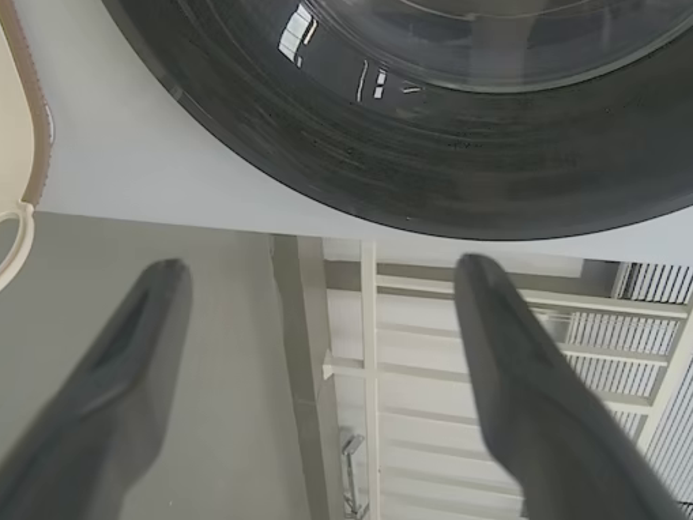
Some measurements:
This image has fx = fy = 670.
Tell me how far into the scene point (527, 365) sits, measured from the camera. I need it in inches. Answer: Estimated at 3.1 in.
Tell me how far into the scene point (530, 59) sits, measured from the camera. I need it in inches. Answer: Estimated at 16.5 in.
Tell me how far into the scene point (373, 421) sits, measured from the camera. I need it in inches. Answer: Estimated at 84.0 in.
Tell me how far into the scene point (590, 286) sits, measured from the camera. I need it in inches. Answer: Estimated at 70.7 in.
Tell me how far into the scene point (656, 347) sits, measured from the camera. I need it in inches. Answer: Estimated at 67.7 in.
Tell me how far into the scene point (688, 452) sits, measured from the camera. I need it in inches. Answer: Estimated at 86.8 in.
